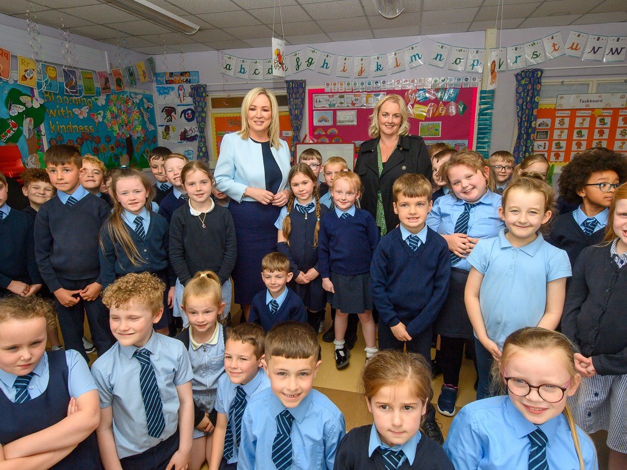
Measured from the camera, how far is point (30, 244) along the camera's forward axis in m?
2.33

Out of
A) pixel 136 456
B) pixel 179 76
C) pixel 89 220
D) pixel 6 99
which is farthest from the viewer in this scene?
pixel 179 76

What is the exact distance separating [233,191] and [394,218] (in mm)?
1041

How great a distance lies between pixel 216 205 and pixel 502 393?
182 cm

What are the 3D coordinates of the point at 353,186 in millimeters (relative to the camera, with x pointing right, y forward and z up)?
(241, 2214, 287)

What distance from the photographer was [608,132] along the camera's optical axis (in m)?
5.21

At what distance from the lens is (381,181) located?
2.44 m

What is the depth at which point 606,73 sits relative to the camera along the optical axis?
5.00m

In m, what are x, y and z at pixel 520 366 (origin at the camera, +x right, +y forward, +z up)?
(0.56, 1.00, -0.35)

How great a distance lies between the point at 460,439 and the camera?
3.57 ft

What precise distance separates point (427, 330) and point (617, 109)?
5301mm

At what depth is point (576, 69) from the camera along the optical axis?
5063 mm

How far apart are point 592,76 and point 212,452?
6269mm

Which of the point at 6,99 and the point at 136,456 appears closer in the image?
the point at 136,456

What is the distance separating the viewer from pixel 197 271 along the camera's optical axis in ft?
7.44

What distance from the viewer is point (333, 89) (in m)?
5.88

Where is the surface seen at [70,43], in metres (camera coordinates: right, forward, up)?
(-3.17, 4.92, 2.50)

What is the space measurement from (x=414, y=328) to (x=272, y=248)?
3.55ft

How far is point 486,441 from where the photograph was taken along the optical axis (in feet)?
3.45

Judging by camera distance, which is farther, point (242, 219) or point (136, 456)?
point (242, 219)

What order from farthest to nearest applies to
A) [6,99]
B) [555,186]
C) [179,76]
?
[179,76] → [555,186] → [6,99]

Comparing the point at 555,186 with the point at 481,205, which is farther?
the point at 555,186

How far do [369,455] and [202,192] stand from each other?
5.58 feet
